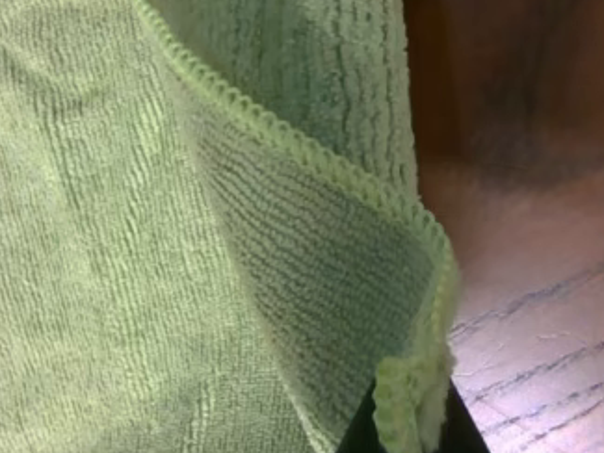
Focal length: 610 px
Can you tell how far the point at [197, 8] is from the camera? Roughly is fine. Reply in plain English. The estimated depth of the point at [197, 8] from the camera is 6 inches.
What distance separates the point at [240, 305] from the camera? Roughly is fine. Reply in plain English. Measured from the camera, the point at [240, 305] is 7 inches away.
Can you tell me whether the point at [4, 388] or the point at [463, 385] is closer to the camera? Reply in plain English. When the point at [4, 388] and the point at [463, 385] are compared by distance to the camera, the closer is the point at [463, 385].
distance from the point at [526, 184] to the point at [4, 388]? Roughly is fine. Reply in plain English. The Euclidean distance from the point at [526, 184] to the point at [4, 388] measures 7 inches.
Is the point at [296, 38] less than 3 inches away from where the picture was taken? no
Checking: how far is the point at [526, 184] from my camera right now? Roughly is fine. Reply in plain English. Measured from the camera, the point at [526, 184] is 6 inches away.
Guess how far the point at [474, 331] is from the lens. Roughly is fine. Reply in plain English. The camera is separated from the point at [474, 331] by 6 inches.
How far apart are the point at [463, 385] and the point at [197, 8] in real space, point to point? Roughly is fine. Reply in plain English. The actual distance between the point at [463, 385] and the point at [197, 8] is close to 5 inches.
